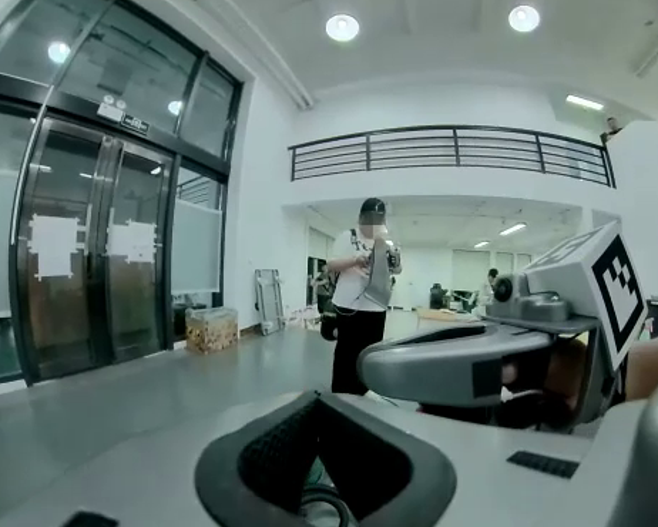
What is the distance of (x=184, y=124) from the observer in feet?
7.91

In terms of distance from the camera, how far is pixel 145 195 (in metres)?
2.03

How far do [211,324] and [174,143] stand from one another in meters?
2.41

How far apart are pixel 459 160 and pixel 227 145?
3886 mm

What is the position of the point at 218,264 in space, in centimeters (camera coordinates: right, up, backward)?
(-174.9, 1.3, -318.2)

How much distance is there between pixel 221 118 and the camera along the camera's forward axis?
3.15 m

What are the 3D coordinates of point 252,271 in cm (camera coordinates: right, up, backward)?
(-127.6, -11.8, -347.9)

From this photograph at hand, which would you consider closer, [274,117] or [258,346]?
[258,346]

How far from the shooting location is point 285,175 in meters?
4.30

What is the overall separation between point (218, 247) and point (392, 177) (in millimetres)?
3075

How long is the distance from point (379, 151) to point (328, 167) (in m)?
1.01

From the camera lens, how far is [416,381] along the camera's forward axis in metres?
0.10

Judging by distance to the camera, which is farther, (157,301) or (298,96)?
(298,96)

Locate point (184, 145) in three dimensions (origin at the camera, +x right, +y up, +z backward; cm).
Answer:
(-190.4, 163.8, -240.2)

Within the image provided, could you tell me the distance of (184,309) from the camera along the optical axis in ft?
8.47

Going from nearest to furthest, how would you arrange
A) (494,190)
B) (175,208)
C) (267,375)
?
1. (267,375)
2. (175,208)
3. (494,190)

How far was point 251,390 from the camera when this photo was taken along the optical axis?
1647 millimetres

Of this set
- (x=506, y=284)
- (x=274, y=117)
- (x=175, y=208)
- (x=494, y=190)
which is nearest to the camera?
(x=506, y=284)

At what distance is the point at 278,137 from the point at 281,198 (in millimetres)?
1260

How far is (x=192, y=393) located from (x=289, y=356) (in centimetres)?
131.3

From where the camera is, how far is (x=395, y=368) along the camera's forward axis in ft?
0.34

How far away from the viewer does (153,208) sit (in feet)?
7.00

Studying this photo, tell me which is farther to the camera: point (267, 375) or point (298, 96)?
point (298, 96)
